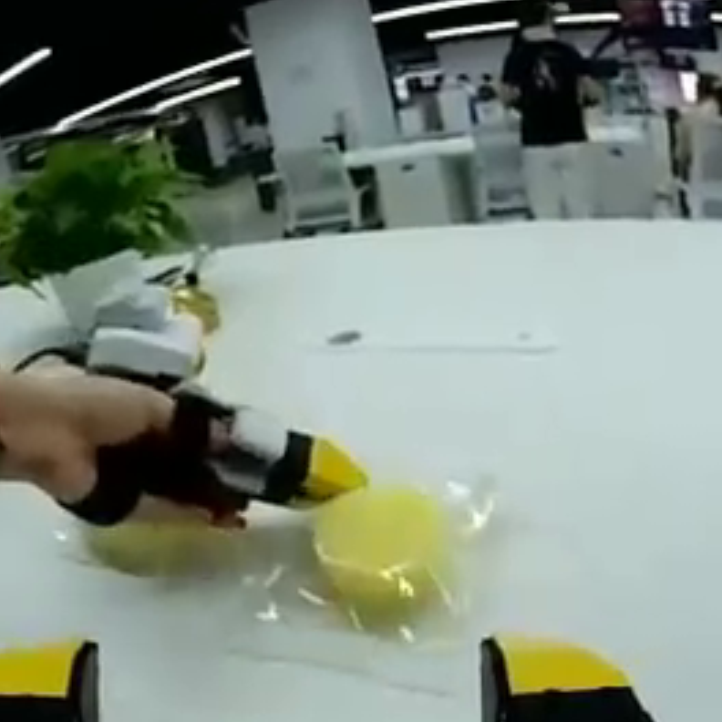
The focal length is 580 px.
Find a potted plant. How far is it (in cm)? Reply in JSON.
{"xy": [75, 231], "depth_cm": 82.0}
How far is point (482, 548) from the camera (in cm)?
32.7
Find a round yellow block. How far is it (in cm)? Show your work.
Pixel: (384, 537)
Endpoints: (315, 549), (449, 549)
Apparent span = 449 − 315 = 134 px
True span ≈ 7.3 cm
Depth = focal length × true span / apparent span = 580 × 7.3 / 134 = 31.6 cm
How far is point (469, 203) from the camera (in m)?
3.223
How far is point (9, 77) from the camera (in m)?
4.500
